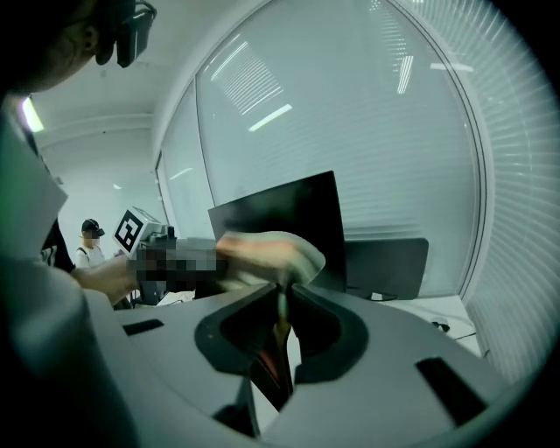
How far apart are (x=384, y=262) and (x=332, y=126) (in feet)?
1.468

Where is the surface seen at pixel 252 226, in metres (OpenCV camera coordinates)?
(-0.096, 0.013, 0.410)

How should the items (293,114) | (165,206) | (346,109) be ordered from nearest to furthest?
(346,109) < (293,114) < (165,206)

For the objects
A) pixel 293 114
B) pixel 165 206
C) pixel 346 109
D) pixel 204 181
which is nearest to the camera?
pixel 346 109

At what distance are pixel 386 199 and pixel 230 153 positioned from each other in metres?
0.702

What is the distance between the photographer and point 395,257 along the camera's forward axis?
31.0cm

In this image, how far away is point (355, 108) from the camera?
286 millimetres

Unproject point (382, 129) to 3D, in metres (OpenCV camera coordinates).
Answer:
(0.278, -0.259, 0.268)

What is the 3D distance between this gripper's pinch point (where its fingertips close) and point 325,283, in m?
0.244

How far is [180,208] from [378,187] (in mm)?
1782

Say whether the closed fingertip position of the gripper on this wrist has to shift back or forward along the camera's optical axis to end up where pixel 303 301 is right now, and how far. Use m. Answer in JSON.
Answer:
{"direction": "back", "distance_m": 0.019}

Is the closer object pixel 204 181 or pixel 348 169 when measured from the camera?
pixel 348 169

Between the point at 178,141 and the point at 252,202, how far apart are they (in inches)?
52.45

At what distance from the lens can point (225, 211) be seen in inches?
19.45

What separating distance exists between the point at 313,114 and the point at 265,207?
0.348m

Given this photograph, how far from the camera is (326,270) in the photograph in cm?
29.0

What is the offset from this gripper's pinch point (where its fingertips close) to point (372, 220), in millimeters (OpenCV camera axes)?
(284, -60, 257)

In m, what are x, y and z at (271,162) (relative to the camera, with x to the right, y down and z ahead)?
(-0.044, -0.239, 0.499)

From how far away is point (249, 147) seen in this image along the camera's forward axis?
53.6 centimetres

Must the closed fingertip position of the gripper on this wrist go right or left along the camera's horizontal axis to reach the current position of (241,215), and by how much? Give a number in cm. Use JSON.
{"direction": "left", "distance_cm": 13.4}

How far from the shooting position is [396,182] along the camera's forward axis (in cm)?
29.4

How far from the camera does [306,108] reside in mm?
359

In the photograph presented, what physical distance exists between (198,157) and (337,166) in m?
0.942

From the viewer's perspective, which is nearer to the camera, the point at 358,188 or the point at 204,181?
the point at 358,188

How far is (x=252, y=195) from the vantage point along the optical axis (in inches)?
14.90

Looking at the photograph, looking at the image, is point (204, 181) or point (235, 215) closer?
point (235, 215)

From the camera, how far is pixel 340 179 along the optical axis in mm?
385
